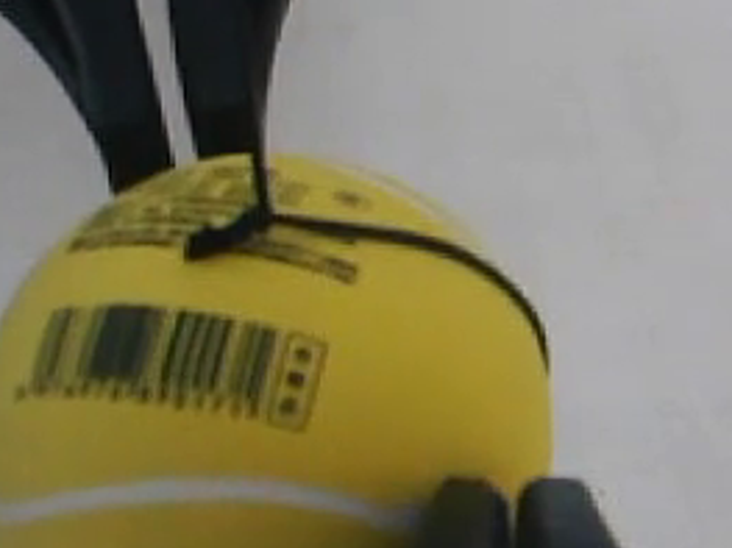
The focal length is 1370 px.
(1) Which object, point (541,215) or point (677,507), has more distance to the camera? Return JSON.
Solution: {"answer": "point (541,215)"}
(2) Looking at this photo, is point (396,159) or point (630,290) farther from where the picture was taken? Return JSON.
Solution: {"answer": "point (396,159)"}
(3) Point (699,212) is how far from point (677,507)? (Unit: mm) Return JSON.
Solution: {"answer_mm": 147}
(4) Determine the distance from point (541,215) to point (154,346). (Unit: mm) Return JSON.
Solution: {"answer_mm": 383}
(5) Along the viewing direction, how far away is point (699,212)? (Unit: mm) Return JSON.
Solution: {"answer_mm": 485}
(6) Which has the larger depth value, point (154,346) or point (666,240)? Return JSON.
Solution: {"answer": "point (666,240)"}
